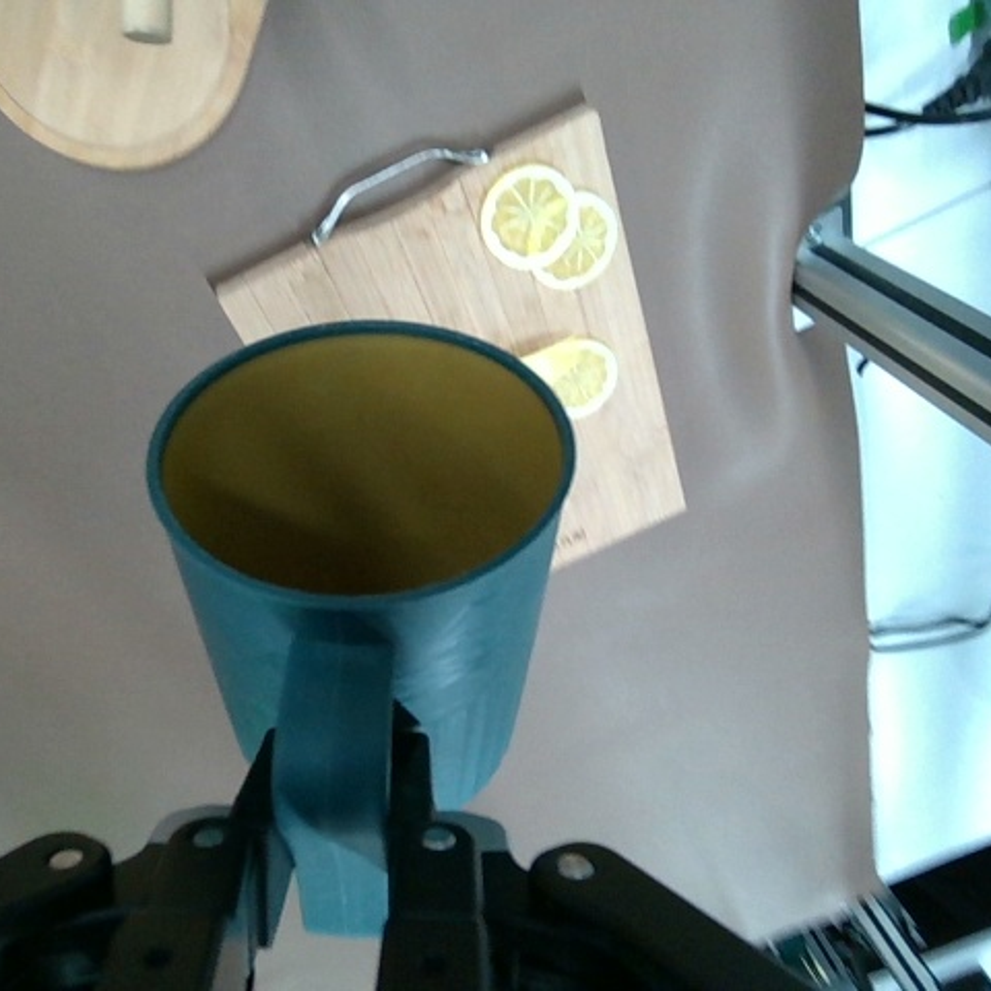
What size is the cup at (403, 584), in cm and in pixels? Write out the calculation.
Physical size ≈ 11.2 cm
Opposite edges: (313, 329), (477, 790)
Size in the image = √((477 − 313)² + (790 − 329)²) = 489 px
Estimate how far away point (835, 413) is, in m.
0.63
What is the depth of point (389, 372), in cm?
18.8
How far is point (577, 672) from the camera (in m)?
0.77
